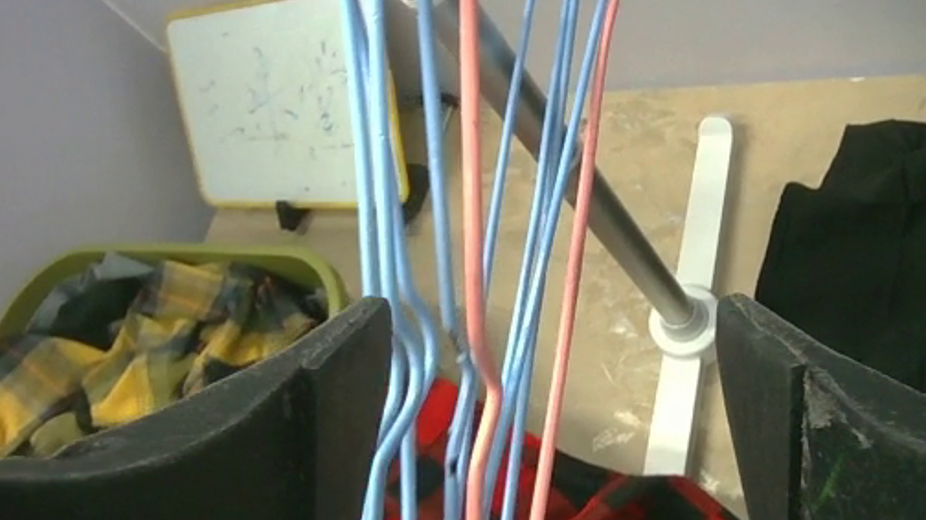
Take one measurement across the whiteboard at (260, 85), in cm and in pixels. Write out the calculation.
Actual size ≈ 20.4 cm
Endpoints: (251, 3), (275, 202)
Apparent size = √((275 − 251)² + (202 − 3)²) = 200 px
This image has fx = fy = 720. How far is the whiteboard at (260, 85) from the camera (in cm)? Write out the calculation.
Distance = focal length × actual size ÷ apparent size = 720 × 20.4 ÷ 200 = 73.4 cm
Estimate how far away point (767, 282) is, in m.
0.544
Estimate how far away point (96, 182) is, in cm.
76.7
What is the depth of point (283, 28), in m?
0.702
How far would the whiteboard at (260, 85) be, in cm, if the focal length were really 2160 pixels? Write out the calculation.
Distance = focal length × actual size ÷ apparent size = 2160 × 20.4 ÷ 200 = 220.3 cm
